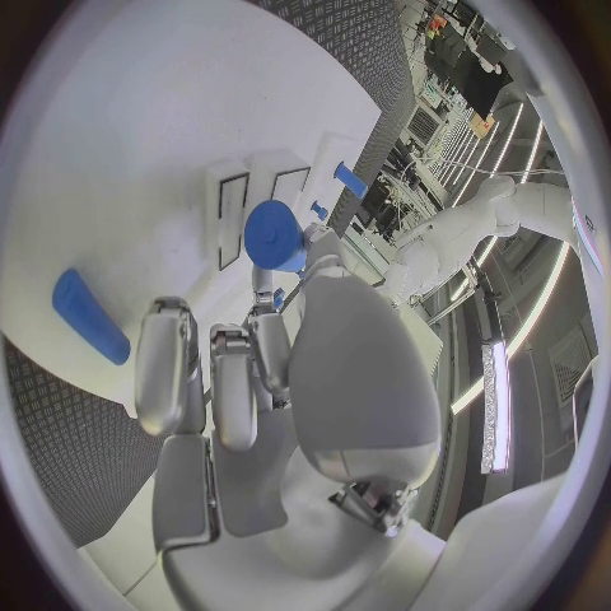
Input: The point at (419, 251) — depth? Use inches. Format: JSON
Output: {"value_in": 10.8}
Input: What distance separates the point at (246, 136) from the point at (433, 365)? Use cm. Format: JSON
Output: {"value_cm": 162.6}
